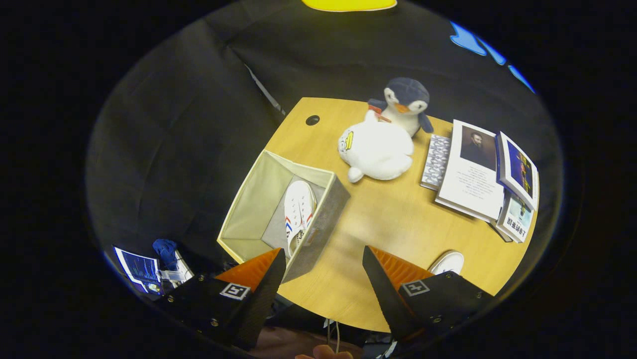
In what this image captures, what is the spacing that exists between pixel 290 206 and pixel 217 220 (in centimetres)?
78.5

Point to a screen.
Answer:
(139, 269)

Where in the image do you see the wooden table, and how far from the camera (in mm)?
(393,224), 362 mm

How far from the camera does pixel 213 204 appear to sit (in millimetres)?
807

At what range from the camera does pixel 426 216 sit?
0.341 meters

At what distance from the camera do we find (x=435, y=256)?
29.4cm

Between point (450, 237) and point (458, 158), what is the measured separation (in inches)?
8.73

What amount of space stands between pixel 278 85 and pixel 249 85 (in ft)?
0.555

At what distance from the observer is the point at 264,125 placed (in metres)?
0.867

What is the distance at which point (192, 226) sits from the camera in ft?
2.359

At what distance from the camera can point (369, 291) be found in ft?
1.013

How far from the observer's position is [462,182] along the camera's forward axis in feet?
0.845

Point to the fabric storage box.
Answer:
[323,177]

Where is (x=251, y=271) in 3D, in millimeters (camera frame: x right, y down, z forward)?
(-53, 72, 95)

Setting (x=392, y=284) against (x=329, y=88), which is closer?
(x=392, y=284)

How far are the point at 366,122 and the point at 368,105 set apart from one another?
258mm

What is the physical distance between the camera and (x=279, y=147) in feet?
1.895

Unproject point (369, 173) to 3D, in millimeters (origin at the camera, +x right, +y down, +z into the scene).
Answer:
(104, -34, 370)

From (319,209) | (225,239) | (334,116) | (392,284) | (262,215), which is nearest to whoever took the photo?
(392,284)

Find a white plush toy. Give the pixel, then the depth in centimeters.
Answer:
(378,150), 32.7 centimeters

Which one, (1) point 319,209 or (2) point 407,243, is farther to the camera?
(2) point 407,243

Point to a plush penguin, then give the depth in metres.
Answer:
(405,104), 0.271 metres
